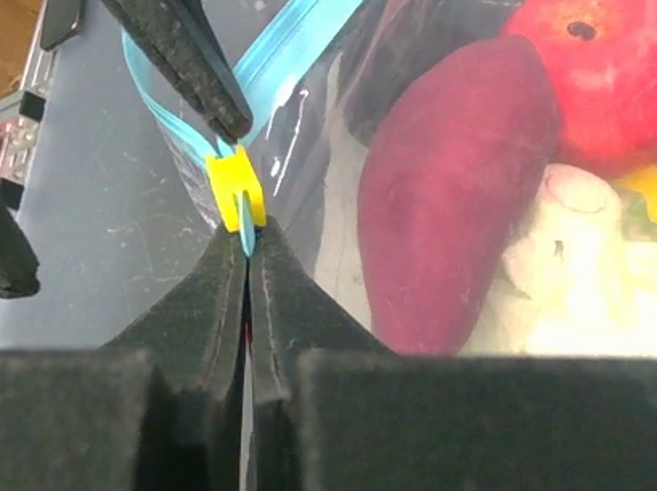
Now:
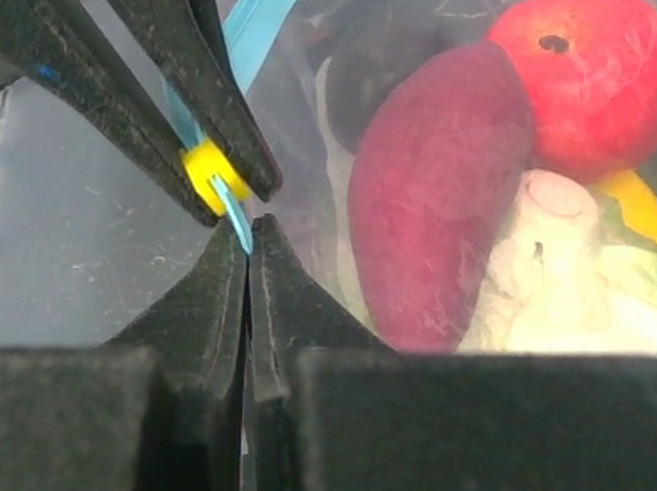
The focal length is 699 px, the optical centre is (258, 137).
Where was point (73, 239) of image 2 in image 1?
[109, 203]
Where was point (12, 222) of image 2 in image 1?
[54, 182]
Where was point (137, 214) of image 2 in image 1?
[169, 183]
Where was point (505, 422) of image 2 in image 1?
on the gripper
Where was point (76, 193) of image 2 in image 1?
[114, 158]
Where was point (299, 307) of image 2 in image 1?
on the gripper
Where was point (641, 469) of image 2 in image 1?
on the gripper
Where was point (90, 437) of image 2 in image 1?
on the gripper
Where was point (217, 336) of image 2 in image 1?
on the gripper
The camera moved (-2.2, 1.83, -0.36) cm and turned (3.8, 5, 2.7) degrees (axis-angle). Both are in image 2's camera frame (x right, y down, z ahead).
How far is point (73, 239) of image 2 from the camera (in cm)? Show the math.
Match in image 1: (109, 203)
Lens distortion: small
Corrected for the turn = (109, 203) rotated by (-3.8, -5, -2.7) degrees = (47, 261)
Parallax in x = 47 − 73 = -26 px
Pixels from centre = 47 − 258 = -211 px
Depth = (focal length × move right − pixels from centre × move ahead) / parallax = (699 × (-2.2) − (-211) × (-0.36)) / (-26) = (-1537.8 − 75.96) / (-26) = -1613.76 / (-26) = 62.1 cm
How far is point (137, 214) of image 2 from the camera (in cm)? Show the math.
Match in image 1: (169, 183)
Lens distortion: small
Corrected for the turn = (169, 183) rotated by (-3.8, -5, -2.7) degrees = (109, 237)
Parallax in x = 109 − 137 = -28 px
Pixels from centre = 109 − 258 = -149 px
Depth = (focal length × move right − pixels from centre × move ahead) / parallax = (699 × (-2.2) − (-149) × (-0.36)) / (-28) = (-1537.8 − 53.64) / (-28) = -1591.44 / (-28) = 56.8 cm
